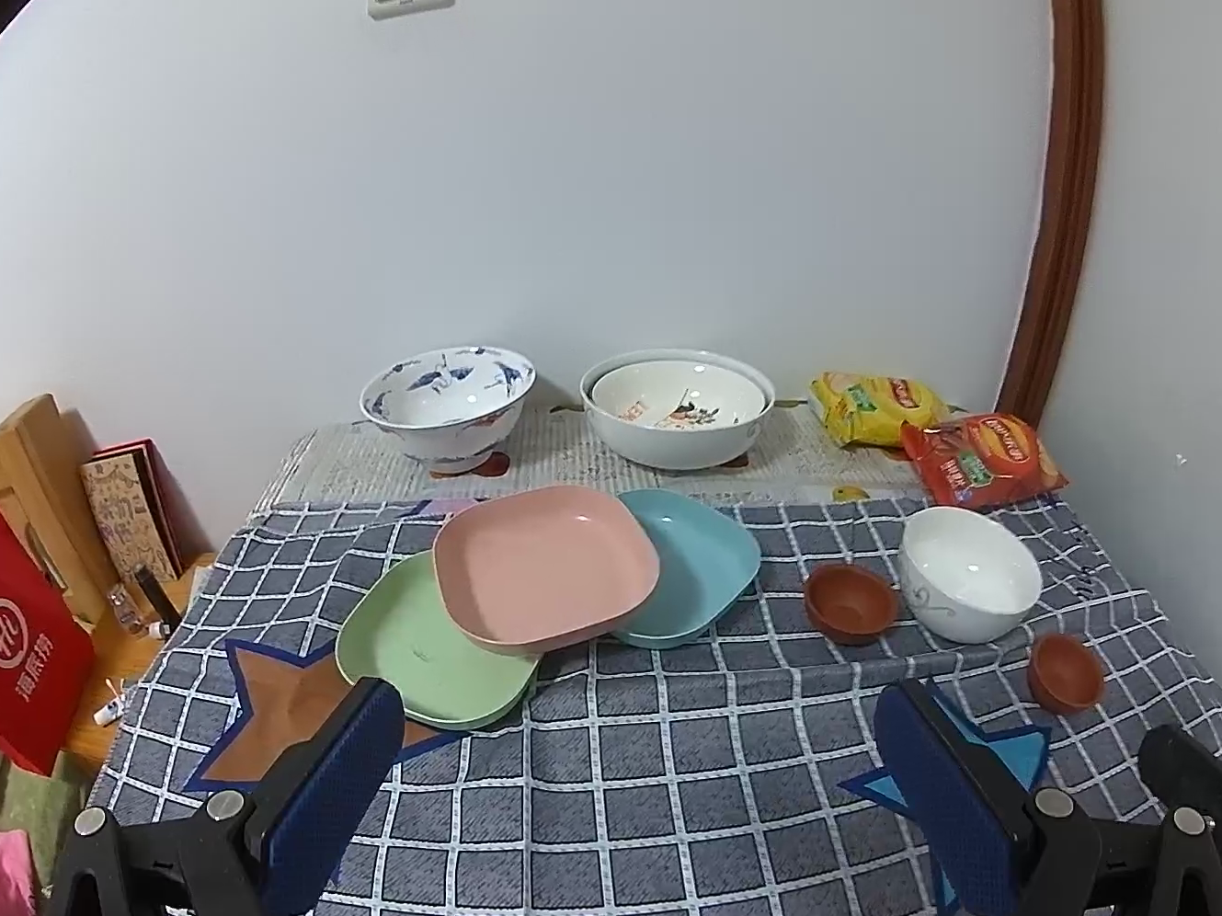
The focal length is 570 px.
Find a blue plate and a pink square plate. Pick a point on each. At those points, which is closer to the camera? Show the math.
Blue plate: pixel (708, 552), depth ~ 45.3 cm
Pink square plate: pixel (540, 569), depth ~ 39.8 cm
Depths: 39.8 < 45.3
Closer: pink square plate
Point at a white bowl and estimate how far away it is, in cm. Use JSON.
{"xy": [969, 578], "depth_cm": 41.1}
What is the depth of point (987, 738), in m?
0.316
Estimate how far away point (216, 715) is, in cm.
29.0
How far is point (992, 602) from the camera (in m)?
0.391
